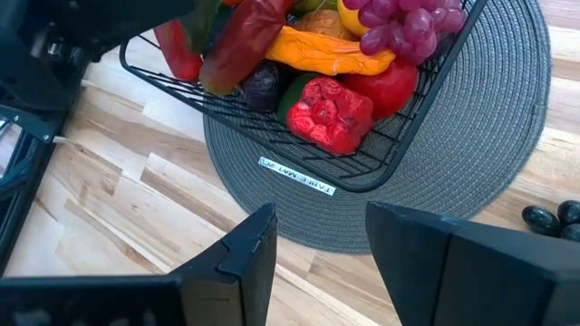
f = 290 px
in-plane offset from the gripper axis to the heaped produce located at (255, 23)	Left 5 centimeters / up 8 centimeters.
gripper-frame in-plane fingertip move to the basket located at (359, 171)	Right 5 centimeters / down 6 centimeters.
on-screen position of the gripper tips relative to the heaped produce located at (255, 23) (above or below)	Below.
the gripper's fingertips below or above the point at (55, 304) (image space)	Above.
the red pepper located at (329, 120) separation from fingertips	15 centimeters.
